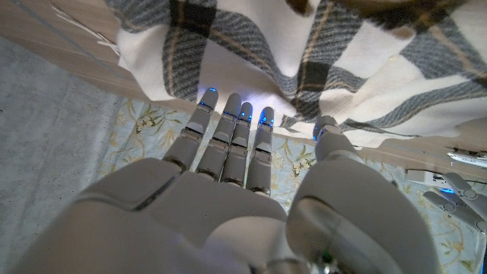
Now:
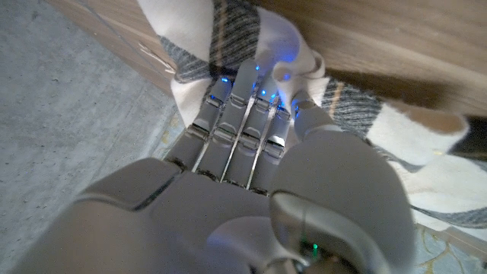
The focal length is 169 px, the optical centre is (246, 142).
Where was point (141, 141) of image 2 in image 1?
[84, 151]
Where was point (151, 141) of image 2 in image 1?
[97, 148]
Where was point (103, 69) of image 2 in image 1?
out of view
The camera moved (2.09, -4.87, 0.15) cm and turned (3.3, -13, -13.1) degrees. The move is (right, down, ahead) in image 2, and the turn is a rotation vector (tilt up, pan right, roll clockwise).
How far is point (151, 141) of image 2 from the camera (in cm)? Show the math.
In image 1: (97, 148)
Lens distortion: small
Without the rotation = (97, 148) rotated by (-3.3, 13, 13.1) degrees = (156, 131)
Shift in y = 131 − 141 = -10 px
Pixels from centre = 131 − 142 = -11 px
Depth = (focal length × move down − pixels from centre × move ahead) / shift = (169 × (-4.87) − (-11) × 0.15) / (-10) = (-823.03 − (-1.65)) / (-10) = -821.38 / (-10) = 82.1 cm
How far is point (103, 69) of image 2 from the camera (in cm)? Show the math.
In image 1: out of view, so can't triangulate
Depth ≈ 51.6 cm
